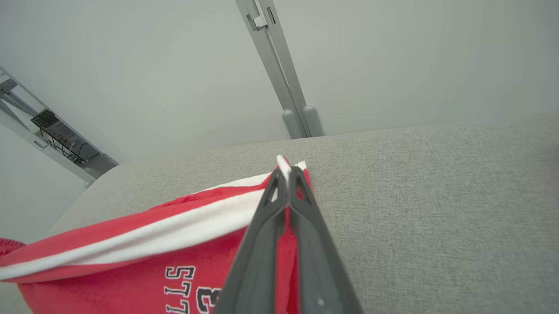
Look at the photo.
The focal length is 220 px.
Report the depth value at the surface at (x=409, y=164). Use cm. It's roughly 23.6 centimeters from the lens.
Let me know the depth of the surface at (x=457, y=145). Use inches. Roughly 9.2 inches.
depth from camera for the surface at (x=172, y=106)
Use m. It's about 0.732 meters away.
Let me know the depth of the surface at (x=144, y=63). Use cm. Looks like 62.7 centimeters.
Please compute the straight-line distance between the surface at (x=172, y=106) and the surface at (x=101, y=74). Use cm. Around 24.5 centimeters, point to point.
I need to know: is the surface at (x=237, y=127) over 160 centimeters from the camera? No.
